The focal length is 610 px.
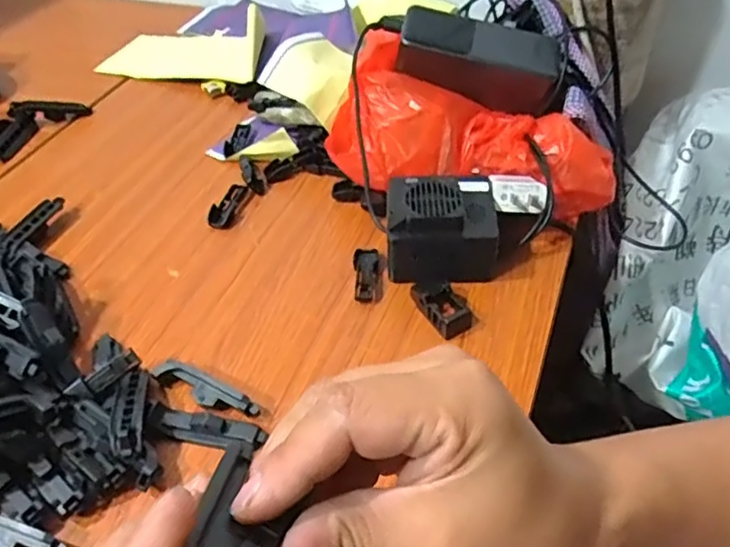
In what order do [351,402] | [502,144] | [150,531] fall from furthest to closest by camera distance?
[502,144] > [351,402] > [150,531]

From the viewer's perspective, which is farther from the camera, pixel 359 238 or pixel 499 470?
pixel 359 238

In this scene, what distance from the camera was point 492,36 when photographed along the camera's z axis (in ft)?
1.641

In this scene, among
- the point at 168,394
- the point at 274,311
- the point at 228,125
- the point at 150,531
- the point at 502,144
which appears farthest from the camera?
the point at 228,125

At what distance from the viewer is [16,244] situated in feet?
1.585

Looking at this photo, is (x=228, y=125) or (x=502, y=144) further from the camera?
(x=228, y=125)

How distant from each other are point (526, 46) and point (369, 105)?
137mm

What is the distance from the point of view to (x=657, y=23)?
0.570 m

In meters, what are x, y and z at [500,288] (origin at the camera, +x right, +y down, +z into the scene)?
(0.097, 0.011, 0.437)

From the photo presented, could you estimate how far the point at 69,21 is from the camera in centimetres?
83.0

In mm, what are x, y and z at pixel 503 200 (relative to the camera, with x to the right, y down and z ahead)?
(101, -53, 448)

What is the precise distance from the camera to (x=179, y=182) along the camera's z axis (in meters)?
0.550

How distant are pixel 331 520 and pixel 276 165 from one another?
42.1cm

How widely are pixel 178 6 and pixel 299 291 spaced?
57.6 cm

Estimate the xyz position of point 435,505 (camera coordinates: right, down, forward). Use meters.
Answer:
(0.019, 0.064, 0.169)

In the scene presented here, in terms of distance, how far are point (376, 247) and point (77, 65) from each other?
48.9 centimetres

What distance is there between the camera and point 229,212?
20.11 inches

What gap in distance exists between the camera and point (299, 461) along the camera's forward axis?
0.526 ft

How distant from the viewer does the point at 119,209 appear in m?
0.526

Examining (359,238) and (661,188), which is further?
(661,188)

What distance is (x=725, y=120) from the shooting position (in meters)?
0.565

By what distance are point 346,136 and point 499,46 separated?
14.3 centimetres

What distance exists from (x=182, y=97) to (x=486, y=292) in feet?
1.336
